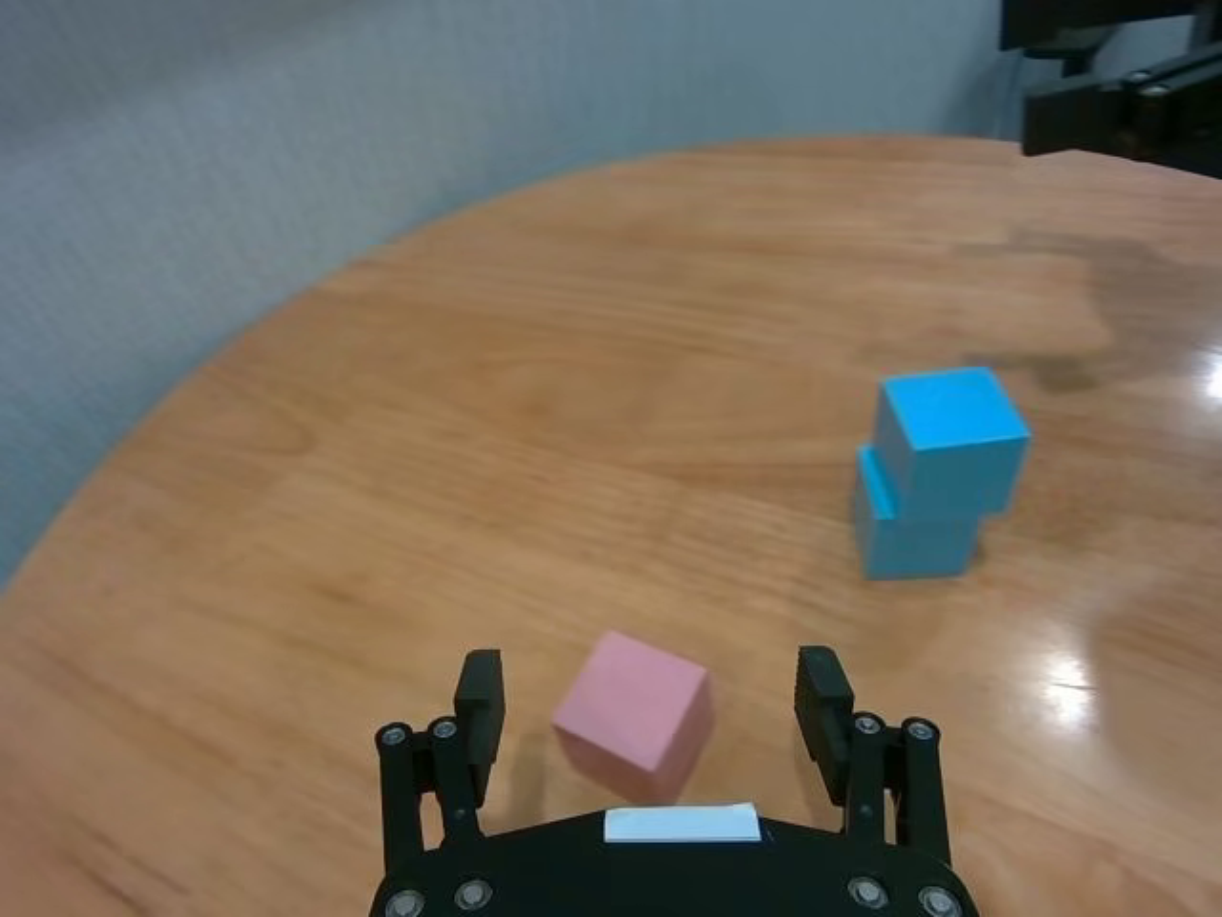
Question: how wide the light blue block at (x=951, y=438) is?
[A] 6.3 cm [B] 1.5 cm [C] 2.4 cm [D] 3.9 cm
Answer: [D]

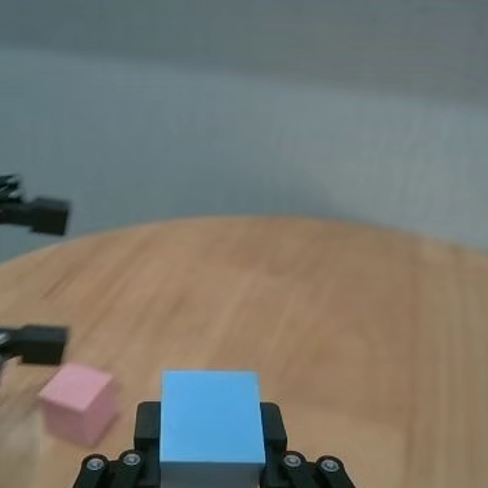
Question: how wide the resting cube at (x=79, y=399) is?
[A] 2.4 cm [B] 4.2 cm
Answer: [B]

